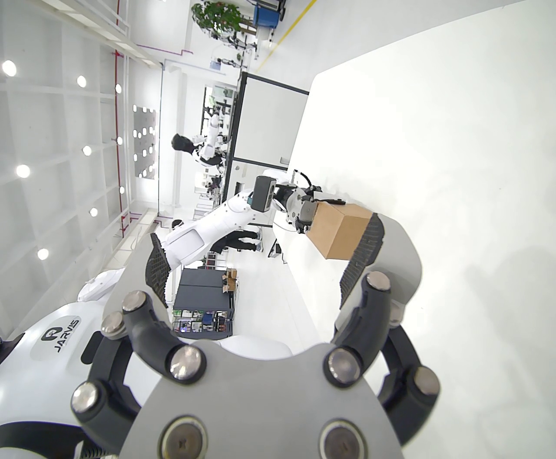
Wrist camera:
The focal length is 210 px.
what depth is the spot at (257, 46) at
(Unit: metres)
4.54 m
Tell me the distance between the spot at (96, 18) and the spot at (257, 46). (Unit: metres)
3.51 m
Looking at this photo, what's the depth of the spot at (173, 96), in metres?
6.20 m
Please tell me the depth of the spot at (96, 18) as seen from the camera. (Unit: metres)
3.90 m
